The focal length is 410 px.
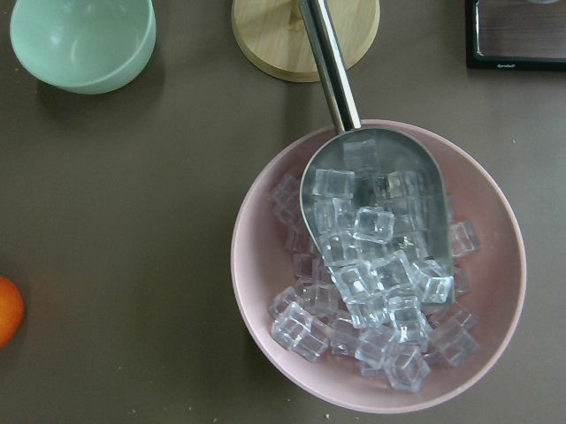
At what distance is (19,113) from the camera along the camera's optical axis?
0.424m

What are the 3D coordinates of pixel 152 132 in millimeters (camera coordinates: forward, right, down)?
(412, -132, -79)

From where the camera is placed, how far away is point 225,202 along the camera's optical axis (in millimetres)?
394

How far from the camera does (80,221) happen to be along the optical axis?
0.399 metres

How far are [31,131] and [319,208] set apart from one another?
32.3 centimetres

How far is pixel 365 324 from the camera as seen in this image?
0.279m

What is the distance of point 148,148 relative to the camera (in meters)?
0.409

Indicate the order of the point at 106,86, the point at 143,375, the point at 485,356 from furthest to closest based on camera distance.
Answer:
the point at 106,86 > the point at 143,375 > the point at 485,356

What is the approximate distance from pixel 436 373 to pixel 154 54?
0.395m

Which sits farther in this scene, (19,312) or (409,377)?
(19,312)

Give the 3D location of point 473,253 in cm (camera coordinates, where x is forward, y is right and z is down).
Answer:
(31.0, 14.5, 3.2)

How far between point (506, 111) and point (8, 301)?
19.23 inches

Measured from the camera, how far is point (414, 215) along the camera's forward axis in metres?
0.282

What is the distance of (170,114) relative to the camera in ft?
1.358

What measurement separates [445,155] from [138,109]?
29.9 cm

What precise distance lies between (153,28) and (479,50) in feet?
1.021

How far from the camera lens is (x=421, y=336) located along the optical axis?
0.917 feet

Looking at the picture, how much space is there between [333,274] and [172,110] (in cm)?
24.5

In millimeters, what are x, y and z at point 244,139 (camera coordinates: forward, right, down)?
(404, -38, -71)

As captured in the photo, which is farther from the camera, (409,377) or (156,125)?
(156,125)

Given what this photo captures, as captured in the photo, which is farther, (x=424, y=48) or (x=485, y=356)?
(x=424, y=48)

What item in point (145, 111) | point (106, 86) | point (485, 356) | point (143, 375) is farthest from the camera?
point (145, 111)

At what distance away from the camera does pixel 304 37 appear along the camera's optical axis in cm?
40.6
